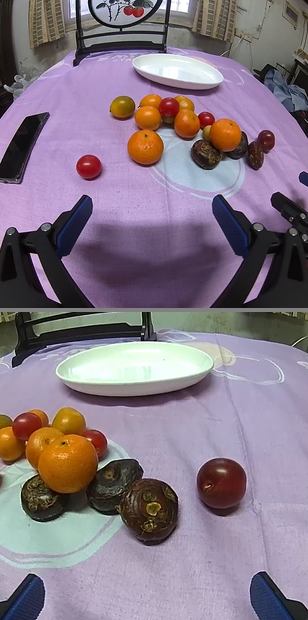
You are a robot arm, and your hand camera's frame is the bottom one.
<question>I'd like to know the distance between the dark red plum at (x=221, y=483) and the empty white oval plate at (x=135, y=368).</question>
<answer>0.325 m</answer>
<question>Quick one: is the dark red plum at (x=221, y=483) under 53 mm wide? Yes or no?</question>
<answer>Yes</answer>
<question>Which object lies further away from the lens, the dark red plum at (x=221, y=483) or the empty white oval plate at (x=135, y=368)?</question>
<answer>The empty white oval plate</answer>
